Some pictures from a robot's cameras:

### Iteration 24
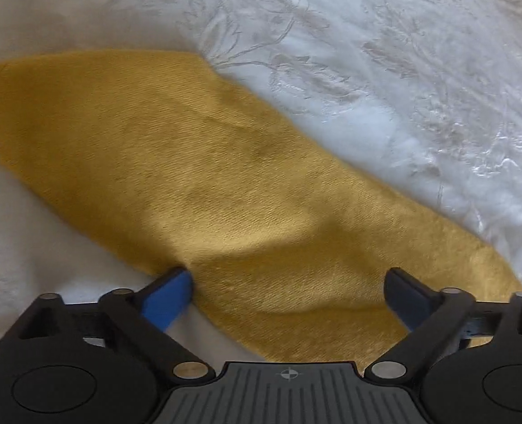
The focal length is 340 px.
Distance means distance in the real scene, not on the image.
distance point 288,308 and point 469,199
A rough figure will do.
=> Approx. 15cm.

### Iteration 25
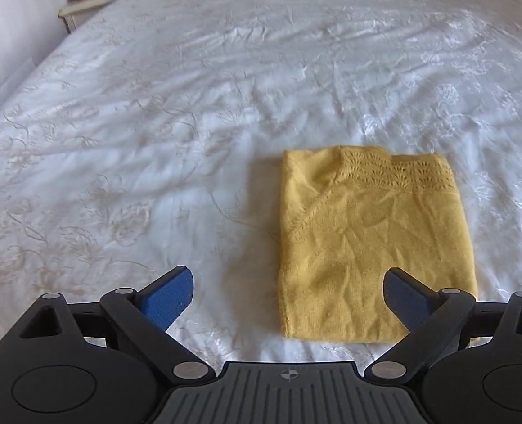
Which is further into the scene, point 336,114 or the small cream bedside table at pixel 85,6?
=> The small cream bedside table at pixel 85,6.
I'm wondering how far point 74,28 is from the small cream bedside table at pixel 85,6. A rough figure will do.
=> Approx. 16cm.
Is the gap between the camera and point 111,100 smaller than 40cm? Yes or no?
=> No.
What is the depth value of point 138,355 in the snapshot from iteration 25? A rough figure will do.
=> Approx. 7cm.
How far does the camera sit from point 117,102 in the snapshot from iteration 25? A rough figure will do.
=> Approx. 54cm.
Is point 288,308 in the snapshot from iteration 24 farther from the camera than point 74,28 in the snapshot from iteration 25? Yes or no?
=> No.
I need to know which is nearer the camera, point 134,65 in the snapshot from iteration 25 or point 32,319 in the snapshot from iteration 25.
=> Point 32,319 in the snapshot from iteration 25.
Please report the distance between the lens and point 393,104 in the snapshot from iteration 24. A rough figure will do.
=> Approx. 20cm.
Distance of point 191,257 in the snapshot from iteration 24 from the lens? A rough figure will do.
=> Approx. 11cm.
